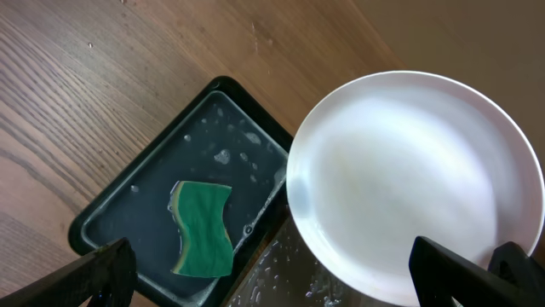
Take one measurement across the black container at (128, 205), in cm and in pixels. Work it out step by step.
Physical span ≈ 20.1 cm
Edges: (141, 152), (248, 259)
Span in the image = √((248 - 141)² + (259 - 152)²) = 151 px
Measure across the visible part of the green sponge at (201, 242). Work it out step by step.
Physical span ≈ 11.9 cm
Edges: (199, 182), (203, 277)
Span in the image = √((203 - 199)² + (277 - 182)²) = 95 px
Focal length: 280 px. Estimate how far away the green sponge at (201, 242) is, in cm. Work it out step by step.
Depth = focal length × physical span / span in the image = 280 × 11.9 / 95 = 35.1 cm
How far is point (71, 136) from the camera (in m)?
0.317
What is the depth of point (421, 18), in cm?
53.9
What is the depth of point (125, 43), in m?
0.360
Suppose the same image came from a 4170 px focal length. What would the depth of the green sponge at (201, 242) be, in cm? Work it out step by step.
Depth = focal length × physical span / span in the image = 4170 × 11.9 / 95 = 522.3 cm
